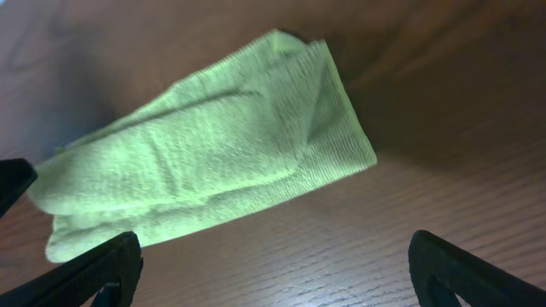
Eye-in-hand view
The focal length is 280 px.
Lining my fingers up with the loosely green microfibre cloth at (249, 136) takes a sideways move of 0.6 in to the left.
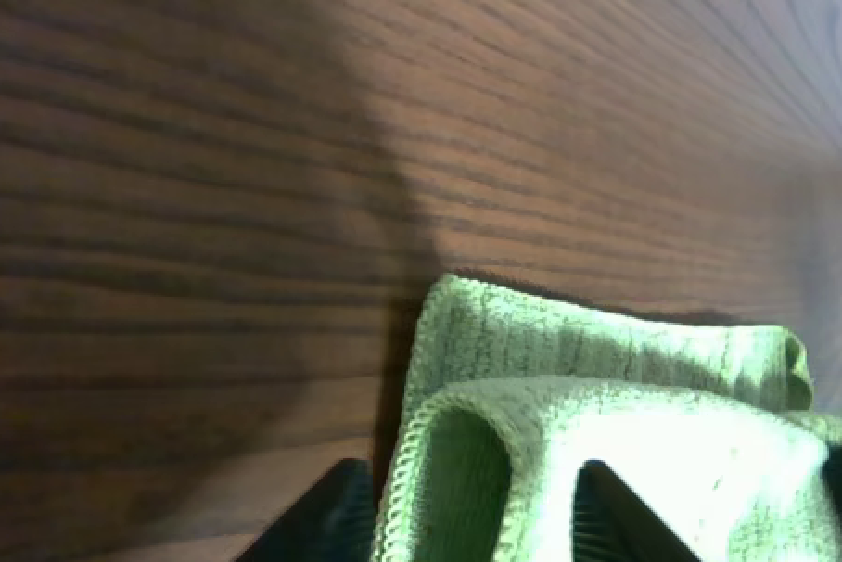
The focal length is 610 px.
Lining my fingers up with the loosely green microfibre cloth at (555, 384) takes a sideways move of 0.8 in to the right.
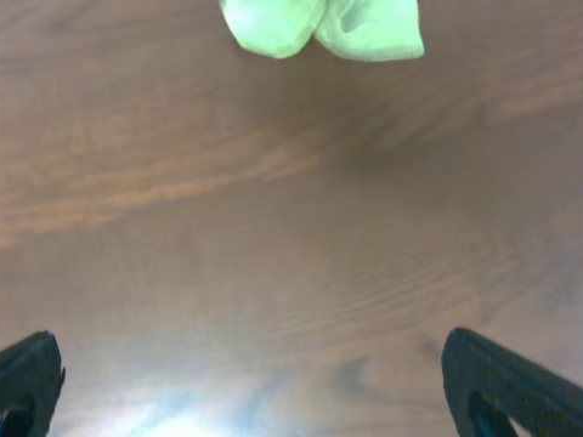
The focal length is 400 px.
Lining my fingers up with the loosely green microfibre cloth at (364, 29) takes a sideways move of 4.7 in to the right.
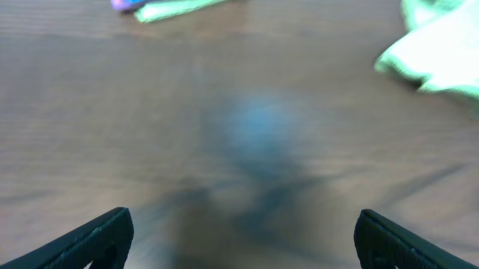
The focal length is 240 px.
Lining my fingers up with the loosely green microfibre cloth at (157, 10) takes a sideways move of 4.0 in to the left.
